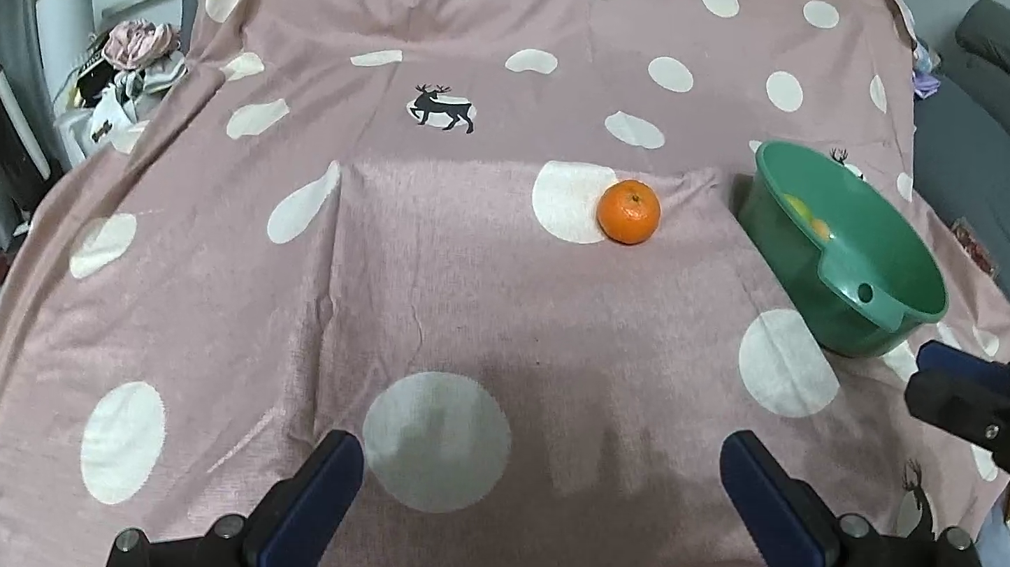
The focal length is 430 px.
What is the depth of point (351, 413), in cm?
17.6
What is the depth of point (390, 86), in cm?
38.7
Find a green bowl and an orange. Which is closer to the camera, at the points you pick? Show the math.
Green bowl: pixel (869, 283), depth ≈ 20.5 cm
Orange: pixel (628, 214), depth ≈ 27.7 cm
Depths: 20.5 < 27.7
Answer: green bowl
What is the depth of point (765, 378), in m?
0.223
